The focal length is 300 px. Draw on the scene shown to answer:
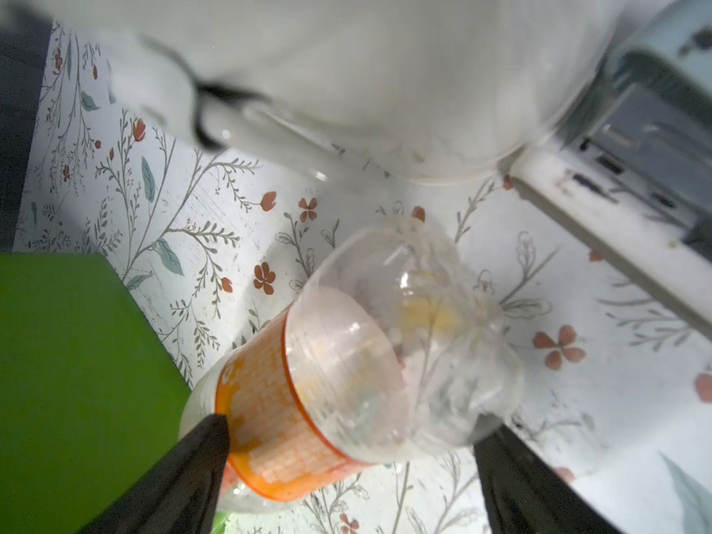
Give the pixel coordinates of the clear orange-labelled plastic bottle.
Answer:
[333, 370]

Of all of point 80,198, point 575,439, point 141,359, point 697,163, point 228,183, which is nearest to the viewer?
point 697,163

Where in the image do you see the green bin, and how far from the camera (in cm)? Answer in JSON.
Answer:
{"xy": [34, 370], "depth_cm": 16.1}

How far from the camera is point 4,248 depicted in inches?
14.95

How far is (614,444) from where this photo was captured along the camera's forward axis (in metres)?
0.097

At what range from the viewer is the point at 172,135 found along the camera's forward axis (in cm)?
19.4

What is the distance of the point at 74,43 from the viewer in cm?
24.4

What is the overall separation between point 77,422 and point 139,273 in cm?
10.0

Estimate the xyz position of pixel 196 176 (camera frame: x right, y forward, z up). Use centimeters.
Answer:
(-10.0, 18.4, 5.3)

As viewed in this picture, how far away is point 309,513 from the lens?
0.162m

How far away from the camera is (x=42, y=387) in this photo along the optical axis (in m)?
0.158

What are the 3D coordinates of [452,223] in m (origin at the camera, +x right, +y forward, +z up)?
(0.037, 0.114, 0.016)

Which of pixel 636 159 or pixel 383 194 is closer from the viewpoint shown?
pixel 636 159

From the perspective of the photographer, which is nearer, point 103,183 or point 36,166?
point 103,183

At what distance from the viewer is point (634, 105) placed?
0.071m

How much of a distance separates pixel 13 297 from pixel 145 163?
110mm

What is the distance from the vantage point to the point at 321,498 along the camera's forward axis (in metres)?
0.157

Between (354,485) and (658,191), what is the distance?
0.156 meters

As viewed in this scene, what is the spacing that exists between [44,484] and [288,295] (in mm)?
132
